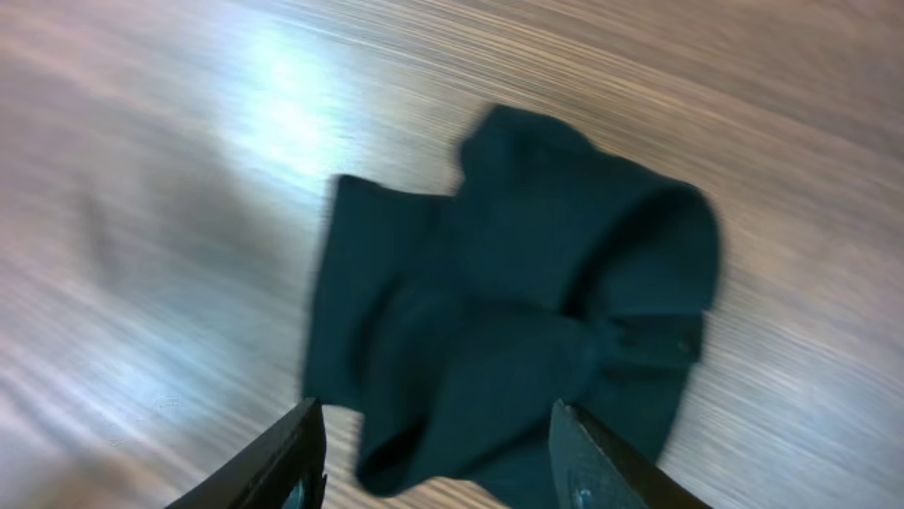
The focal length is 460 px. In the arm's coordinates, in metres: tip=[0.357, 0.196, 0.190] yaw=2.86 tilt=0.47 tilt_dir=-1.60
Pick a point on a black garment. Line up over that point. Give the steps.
Black garment: at (513, 296)
Going straight down, the gripper lands at: (488, 317)
Gap right in the image ≈ 0.015 m
Gap up in the image ≈ 0.013 m
Image right, in the arm's axes = (cos(yaw), sin(yaw)) = (cos(2.86), sin(2.86)) = (-0.961, 0.278)
Image up, in the arm's axes = (-sin(yaw), cos(yaw)) = (-0.278, -0.961)
Move = gap right * image right + gap up * image up = 0.015 * (-0.961, 0.278) + 0.013 * (-0.278, -0.961) = (-0.018, -0.008) m
Target = tip + move = (0.357, 0.196) + (-0.018, -0.008) = (0.339, 0.188) m
Length of the move = sqrt((-0.018)^2 + (-0.008)^2) = 0.01970 m
Already lined up (within 0.02 m)? 0.01970 < 0.02, so yes
